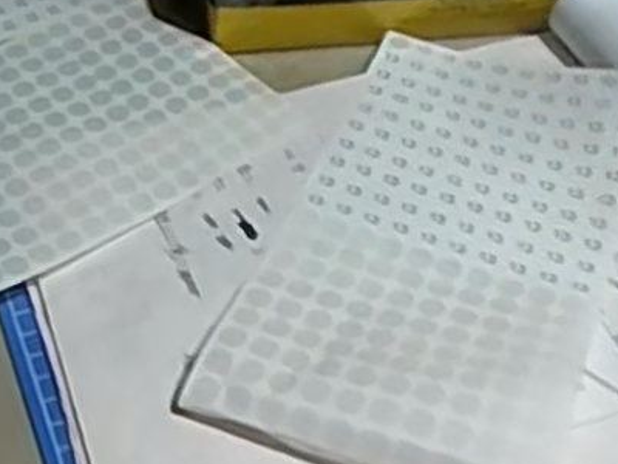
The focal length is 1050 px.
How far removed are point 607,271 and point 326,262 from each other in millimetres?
109

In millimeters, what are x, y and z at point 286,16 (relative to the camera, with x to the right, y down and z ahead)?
(-10, -98, 477)

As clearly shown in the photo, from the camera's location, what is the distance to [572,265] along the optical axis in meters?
0.41

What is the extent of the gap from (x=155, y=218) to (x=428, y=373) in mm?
125

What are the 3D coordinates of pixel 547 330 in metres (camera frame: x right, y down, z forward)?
(0.086, 0.035, 0.385)

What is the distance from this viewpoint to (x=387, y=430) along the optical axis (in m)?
0.35

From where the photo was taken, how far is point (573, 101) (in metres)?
0.46

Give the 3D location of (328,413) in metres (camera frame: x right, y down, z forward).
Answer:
(0.006, 0.060, 0.351)

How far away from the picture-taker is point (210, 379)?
36.1 cm

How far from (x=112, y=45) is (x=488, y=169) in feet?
0.58

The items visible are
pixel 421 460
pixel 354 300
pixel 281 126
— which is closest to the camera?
pixel 421 460

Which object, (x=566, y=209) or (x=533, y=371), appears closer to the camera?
(x=533, y=371)

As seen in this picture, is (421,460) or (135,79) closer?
(421,460)

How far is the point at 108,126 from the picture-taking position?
441 mm

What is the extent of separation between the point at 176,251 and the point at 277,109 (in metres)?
0.09

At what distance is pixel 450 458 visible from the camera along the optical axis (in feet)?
1.12

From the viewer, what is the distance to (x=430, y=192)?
1.428 feet

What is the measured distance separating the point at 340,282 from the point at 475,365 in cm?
6.3

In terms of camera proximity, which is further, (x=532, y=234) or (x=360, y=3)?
(x=360, y=3)

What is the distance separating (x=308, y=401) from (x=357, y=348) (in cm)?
3.1

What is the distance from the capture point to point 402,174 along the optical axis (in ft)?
1.45

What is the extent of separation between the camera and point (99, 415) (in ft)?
1.19

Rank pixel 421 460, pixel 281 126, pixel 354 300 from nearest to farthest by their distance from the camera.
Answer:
pixel 421 460, pixel 354 300, pixel 281 126
